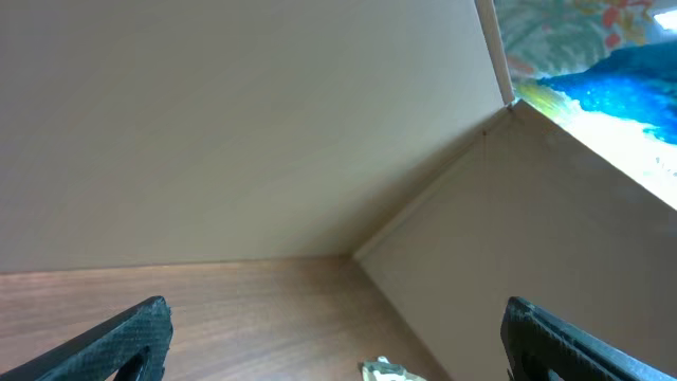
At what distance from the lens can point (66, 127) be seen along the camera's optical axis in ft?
1.236

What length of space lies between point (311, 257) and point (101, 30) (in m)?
0.806

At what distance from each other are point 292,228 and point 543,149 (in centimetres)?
73.3

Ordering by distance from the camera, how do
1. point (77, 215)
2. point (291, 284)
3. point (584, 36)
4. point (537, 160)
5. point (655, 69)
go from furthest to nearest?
point (584, 36) > point (655, 69) > point (537, 160) > point (291, 284) > point (77, 215)

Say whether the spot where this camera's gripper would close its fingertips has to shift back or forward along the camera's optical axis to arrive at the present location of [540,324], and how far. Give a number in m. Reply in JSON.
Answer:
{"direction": "back", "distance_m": 0.017}

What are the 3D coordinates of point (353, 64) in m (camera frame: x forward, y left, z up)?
(0.568, -0.024, 0.211)

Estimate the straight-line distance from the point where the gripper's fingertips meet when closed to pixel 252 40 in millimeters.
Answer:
423

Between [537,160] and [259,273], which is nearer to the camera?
[259,273]

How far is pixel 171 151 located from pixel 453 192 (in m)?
0.849

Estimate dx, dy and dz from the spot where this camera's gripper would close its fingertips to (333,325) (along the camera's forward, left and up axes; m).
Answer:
(0.755, 0.013, -0.298)

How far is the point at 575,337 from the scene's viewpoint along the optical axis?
0.069m

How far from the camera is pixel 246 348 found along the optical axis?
24.76 inches

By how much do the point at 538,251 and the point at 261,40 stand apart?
902 millimetres

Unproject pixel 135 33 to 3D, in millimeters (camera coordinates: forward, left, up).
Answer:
(352, 211, 164)

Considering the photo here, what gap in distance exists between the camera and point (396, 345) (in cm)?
96.1

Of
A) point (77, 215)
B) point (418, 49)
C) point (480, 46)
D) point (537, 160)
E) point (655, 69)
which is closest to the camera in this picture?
point (77, 215)

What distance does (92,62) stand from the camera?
347 millimetres

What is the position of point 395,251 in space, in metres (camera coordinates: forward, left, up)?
(1.158, -0.187, -0.201)

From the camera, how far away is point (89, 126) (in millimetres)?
391

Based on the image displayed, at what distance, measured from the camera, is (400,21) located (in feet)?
1.832

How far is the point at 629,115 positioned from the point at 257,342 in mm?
1592

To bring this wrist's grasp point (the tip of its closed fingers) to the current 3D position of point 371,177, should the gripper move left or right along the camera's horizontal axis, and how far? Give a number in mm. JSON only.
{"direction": "right", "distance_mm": 85}

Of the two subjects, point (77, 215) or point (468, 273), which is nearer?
point (77, 215)

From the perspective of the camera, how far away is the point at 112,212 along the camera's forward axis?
496 millimetres

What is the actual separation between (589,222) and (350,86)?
0.749 metres

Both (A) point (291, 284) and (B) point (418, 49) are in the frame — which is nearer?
(B) point (418, 49)

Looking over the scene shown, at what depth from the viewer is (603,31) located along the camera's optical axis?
1.397 meters
